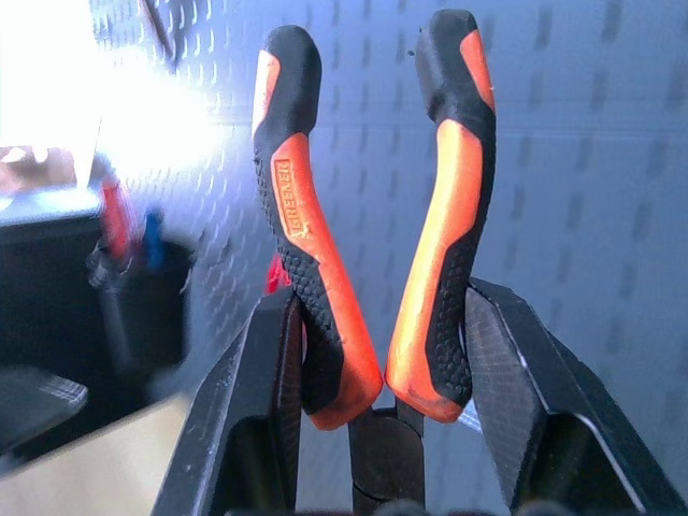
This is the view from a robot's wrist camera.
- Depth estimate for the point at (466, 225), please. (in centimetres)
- about 8.6 centimetres
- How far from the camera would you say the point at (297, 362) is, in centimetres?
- about 8.1 centimetres
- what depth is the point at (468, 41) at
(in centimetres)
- about 9.1 centimetres
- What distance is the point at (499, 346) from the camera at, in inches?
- about 2.9 inches
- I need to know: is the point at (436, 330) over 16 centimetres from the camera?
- nope
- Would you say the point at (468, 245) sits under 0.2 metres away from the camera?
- yep
